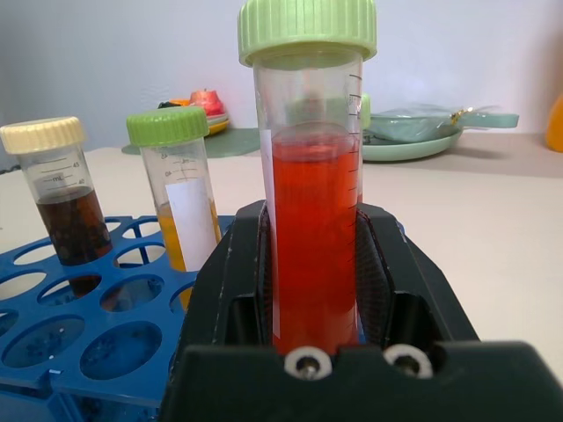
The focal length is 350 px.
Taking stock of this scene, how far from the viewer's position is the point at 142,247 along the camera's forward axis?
0.209 meters

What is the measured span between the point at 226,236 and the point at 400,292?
40mm

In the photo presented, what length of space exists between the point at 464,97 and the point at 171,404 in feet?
2.218

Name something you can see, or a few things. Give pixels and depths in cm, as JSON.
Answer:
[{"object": "green cap", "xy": [308, 25], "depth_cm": 7.1}]

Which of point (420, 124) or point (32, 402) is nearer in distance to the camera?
point (32, 402)

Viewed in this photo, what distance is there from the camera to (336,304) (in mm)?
97

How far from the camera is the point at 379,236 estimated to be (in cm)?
8.1

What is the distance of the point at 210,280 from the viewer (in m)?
0.069

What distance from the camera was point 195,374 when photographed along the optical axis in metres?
0.055

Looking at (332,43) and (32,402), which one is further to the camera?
(32,402)

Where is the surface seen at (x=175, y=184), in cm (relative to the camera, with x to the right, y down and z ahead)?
(-4.7, -1.2, 16.1)

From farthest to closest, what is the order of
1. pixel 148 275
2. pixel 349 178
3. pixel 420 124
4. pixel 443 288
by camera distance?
pixel 420 124 > pixel 148 275 > pixel 349 178 > pixel 443 288

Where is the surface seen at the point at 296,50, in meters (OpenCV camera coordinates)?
(0.004, -0.035, 0.076)

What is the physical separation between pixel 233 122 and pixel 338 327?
0.798m

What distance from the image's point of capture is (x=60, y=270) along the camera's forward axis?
179 mm

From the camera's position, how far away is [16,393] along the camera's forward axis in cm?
11.1

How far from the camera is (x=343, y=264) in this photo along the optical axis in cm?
9.4

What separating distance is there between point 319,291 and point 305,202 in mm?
25
